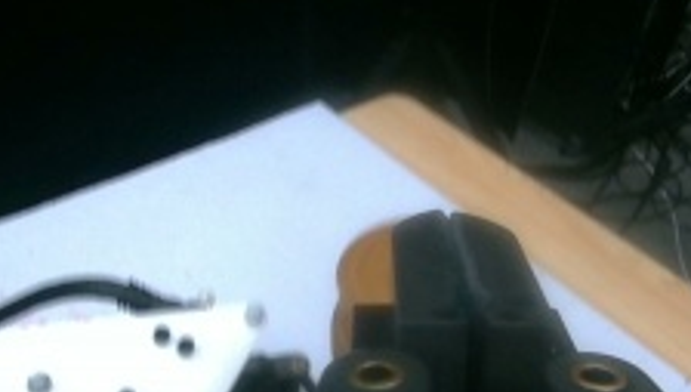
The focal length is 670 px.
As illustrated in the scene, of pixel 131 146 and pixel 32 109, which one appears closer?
pixel 32 109

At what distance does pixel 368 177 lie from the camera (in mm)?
557

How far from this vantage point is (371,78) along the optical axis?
1.486m

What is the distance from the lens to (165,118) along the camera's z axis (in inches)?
40.95

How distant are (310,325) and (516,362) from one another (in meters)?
0.366

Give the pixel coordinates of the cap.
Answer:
(362, 285)

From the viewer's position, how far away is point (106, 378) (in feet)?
0.532

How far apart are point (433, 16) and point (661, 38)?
0.623 metres

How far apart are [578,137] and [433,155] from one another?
1.203 m

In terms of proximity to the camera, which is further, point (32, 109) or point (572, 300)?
point (32, 109)

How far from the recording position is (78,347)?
0.164 metres

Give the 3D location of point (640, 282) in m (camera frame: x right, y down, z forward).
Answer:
(0.225, 0.065, 0.491)

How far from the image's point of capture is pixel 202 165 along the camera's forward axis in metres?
0.565

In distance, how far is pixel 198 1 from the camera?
3.216 feet

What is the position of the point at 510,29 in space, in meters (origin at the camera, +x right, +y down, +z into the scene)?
(0.376, -0.375, 1.524)

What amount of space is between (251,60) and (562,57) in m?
0.866

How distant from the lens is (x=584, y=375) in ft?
0.228

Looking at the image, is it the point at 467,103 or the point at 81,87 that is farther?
the point at 467,103
